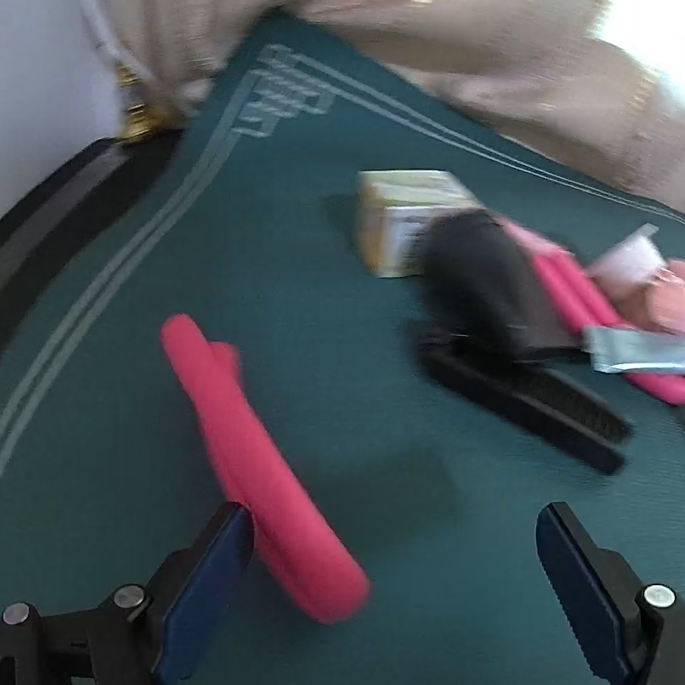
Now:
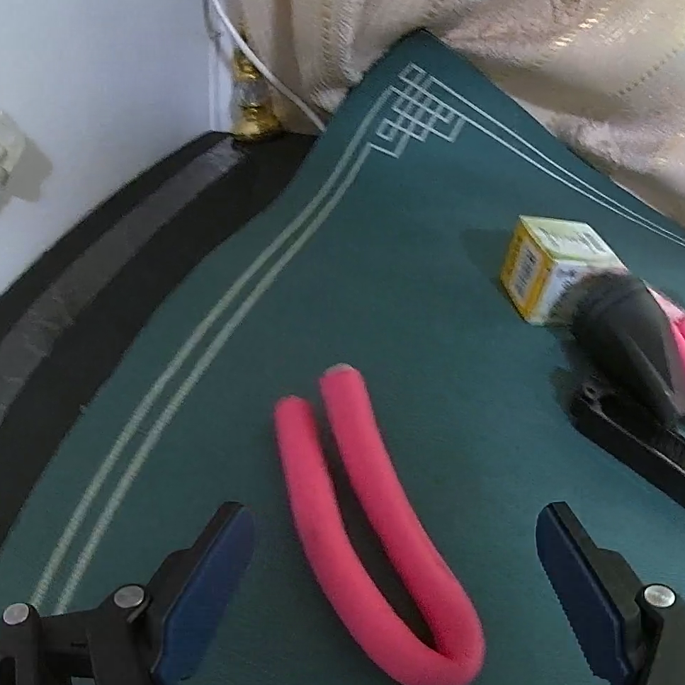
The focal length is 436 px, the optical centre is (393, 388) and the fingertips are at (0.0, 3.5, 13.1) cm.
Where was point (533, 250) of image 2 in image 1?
[374, 202]
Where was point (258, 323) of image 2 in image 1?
[116, 314]
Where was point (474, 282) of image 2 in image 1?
[331, 246]
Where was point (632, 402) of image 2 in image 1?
[488, 343]
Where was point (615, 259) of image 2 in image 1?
[468, 200]
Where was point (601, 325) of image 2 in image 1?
[450, 268]
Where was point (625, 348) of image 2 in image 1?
[472, 286]
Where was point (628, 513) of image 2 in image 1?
[493, 460]
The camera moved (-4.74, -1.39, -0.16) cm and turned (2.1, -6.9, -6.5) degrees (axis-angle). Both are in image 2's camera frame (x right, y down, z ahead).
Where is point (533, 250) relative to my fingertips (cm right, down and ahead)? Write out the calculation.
Same point in image 1: (374, 202)
Lens distortion: too large to triangulate
Depth by eye ≈ 21.6 cm
Right of the camera ≈ 7.5 cm
Down from the camera ≈ -7.4 cm
From the fingertips = (right, down, depth) - fingertips = (7.5, -7.4, 21.6) - (0.0, 3.5, 13.1) = (7.5, -10.9, 8.5) cm
Would the fingertips close on that exact spot? no
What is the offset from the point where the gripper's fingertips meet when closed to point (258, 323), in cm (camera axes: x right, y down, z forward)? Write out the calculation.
Same point in image 1: (116, 314)
Lens distortion: too large to triangulate
Depth by eye ≈ 20.9 cm
Right of the camera ≈ -6.8 cm
Down from the camera ≈ -3.3 cm
From the fingertips = (right, down, depth) - fingertips = (-6.8, -3.3, 20.9) - (0.0, 3.5, 13.1) = (-6.8, -6.8, 7.8) cm
Would the fingertips close on that exact spot? no
